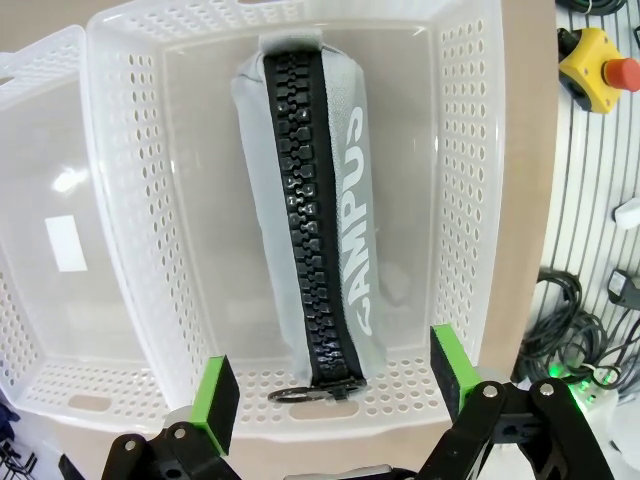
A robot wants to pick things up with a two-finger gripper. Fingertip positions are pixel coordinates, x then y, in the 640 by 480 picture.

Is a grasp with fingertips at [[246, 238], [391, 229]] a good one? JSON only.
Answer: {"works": true}

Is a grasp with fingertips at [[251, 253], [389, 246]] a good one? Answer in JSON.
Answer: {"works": true}

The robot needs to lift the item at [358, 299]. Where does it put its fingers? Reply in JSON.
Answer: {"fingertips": [[247, 248], [394, 234]]}

